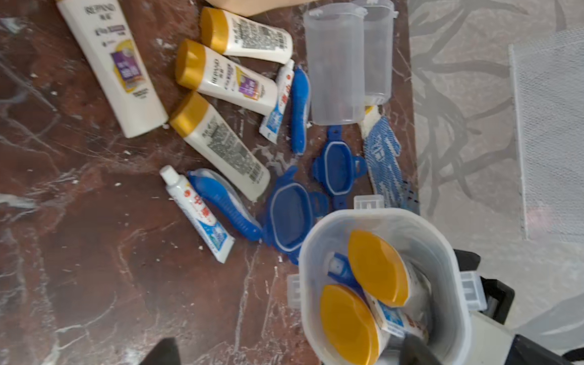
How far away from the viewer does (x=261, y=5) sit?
328 mm

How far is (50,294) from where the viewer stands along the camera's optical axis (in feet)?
0.789

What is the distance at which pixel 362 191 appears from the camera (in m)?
0.588

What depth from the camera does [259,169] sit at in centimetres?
36.5

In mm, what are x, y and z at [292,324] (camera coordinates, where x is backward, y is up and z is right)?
(-436, -166, 0)

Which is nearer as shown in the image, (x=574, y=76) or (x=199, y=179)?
(x=199, y=179)

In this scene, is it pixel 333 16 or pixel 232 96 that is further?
pixel 333 16

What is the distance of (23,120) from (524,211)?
2.487 ft

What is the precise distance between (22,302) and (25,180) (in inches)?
2.99

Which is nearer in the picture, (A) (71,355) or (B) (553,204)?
(A) (71,355)

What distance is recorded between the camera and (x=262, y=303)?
398 millimetres

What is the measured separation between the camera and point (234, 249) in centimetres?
36.9

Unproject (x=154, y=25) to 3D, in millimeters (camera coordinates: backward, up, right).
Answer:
(-303, 136, -127)

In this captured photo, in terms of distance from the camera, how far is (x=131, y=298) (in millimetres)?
284

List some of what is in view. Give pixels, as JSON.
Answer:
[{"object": "toothpaste tube", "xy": [393, 316]}, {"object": "clear jar", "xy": [377, 213]}, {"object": "toothbrush", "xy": [340, 268]}]

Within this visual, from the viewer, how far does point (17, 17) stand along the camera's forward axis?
226 mm

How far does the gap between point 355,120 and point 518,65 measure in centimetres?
43.1
